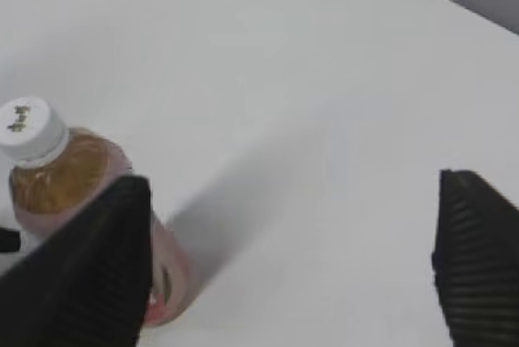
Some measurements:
For the bottle, what's the left/right correction for the gripper? Round it. Reply in plain English.
Around 0.12 metres left.
Tell me which way, left or right, the TCP should go for the cap. Reply in plain English.
For the cap, it's left.
How much more must the gripper move forward for its fingers to be level with the bottle? Round it. Reply in plain English.
Around 0.20 metres forward.
Checking: how far is the cap from my camera right now? Round it. Reply in plain English.
It's 0.33 metres away.
